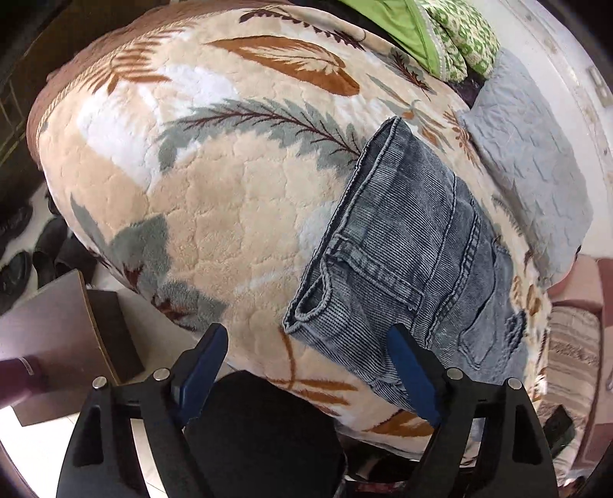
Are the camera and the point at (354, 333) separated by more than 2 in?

Yes.

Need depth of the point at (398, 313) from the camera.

119 mm.

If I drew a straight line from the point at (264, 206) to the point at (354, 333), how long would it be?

86 mm.

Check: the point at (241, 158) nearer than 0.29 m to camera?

Yes.

